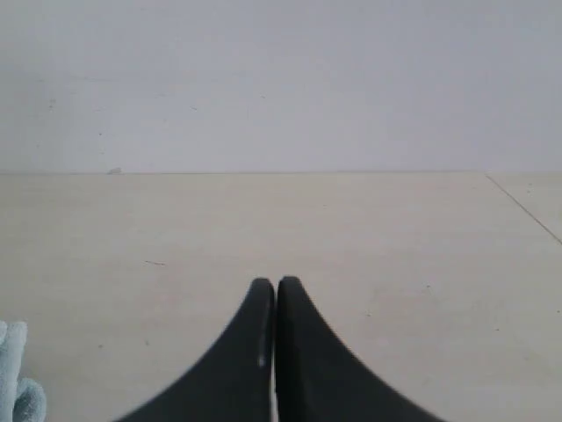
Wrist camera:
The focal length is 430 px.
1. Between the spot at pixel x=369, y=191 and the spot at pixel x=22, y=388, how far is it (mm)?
477
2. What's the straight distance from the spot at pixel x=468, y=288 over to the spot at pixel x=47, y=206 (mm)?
535
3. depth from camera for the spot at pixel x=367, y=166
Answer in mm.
699
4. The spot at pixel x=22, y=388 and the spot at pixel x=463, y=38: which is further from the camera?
spot at pixel x=463, y=38
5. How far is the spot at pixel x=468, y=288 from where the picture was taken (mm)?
447
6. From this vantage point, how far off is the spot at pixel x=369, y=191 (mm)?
643
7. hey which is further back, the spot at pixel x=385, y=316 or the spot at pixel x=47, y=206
spot at pixel x=47, y=206
